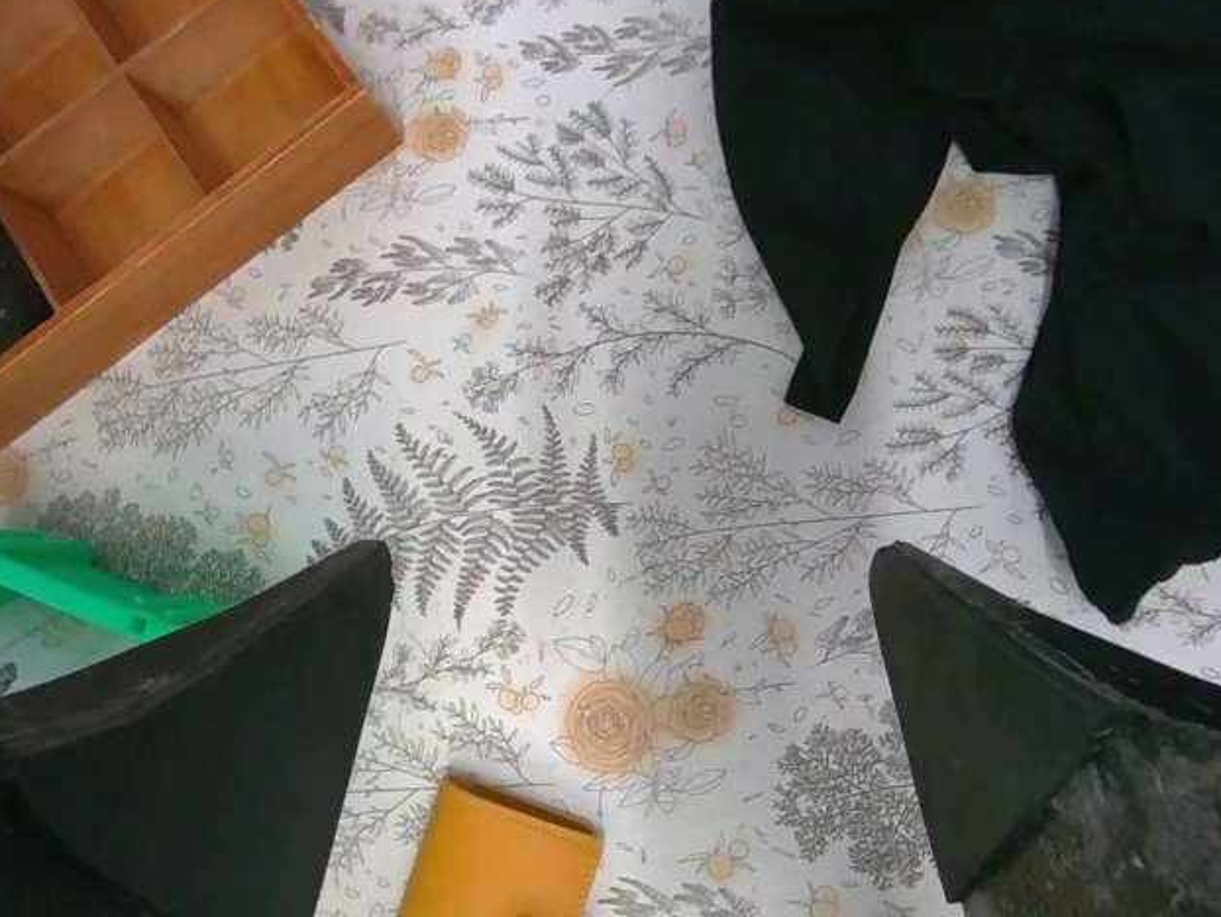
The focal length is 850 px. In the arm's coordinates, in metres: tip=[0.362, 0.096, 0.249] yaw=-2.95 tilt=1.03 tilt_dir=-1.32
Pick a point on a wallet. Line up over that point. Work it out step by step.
Wallet: pixel (507, 853)
Where the gripper would land: (695, 574)
Error right in the image ≈ -0.082 m
Error up in the image ≈ -0.120 m
Image right, in the arm's axes = (cos(yaw), sin(yaw)) = (cos(-2.95), sin(-2.95)) = (-0.982, -0.190)
Image up, in the arm's axes = (-sin(yaw), cos(yaw)) = (0.190, -0.982)
Move = error right × image right + error up × image up = -0.082 × (-0.982, -0.190) + (-0.120) × (0.190, -0.982) = (0.058, 0.133) m
New position = tip + move = (0.362, 0.096) + (0.058, 0.133) = (0.420, 0.229) m
Length of the move = √(0.058² + 0.133²) = 0.145 m
Lined up before moving (within 0.02 m)? 0.145 ≥ 0.02, so no
